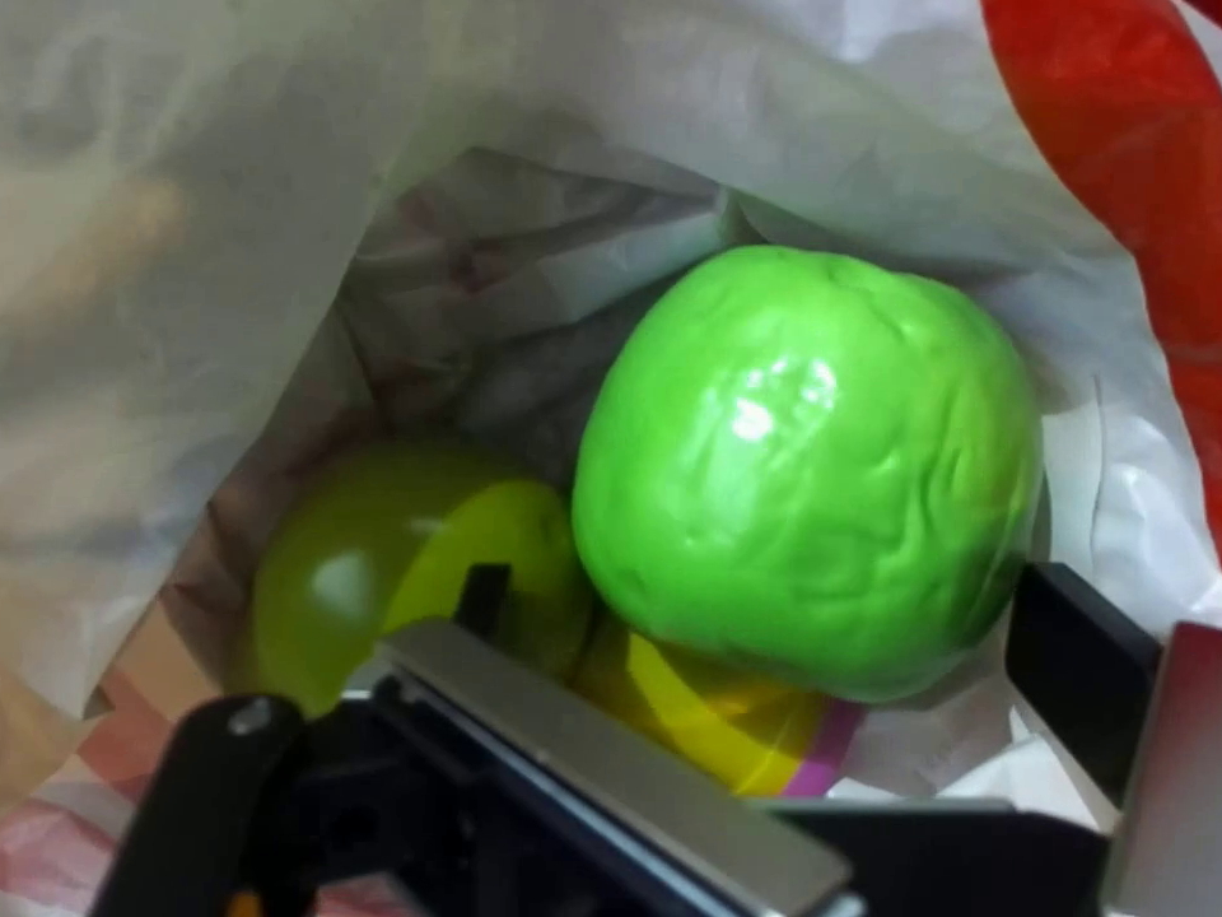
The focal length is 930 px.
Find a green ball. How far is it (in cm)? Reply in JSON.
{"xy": [807, 485], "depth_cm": 12.6}
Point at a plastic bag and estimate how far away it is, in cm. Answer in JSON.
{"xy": [191, 237], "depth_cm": 12.4}
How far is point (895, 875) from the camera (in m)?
0.08
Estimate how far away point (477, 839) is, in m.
0.10
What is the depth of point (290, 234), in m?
0.13
